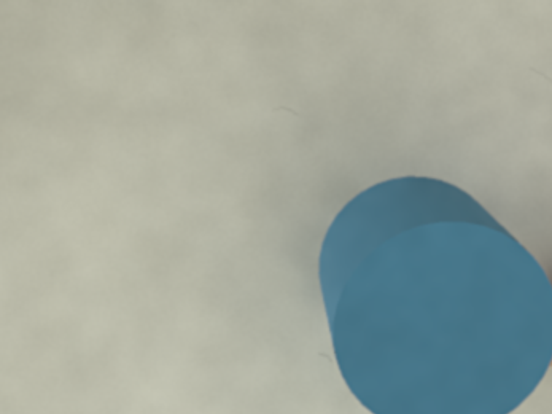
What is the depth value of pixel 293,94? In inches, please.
Roughly 9.2 inches
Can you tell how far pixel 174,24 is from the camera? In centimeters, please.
Roughly 23.0 centimeters
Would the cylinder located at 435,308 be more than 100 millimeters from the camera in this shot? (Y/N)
Y
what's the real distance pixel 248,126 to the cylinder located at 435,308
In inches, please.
Roughly 2.7 inches
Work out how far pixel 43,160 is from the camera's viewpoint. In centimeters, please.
Roughly 23.7 centimeters
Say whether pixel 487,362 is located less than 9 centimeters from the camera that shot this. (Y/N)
N
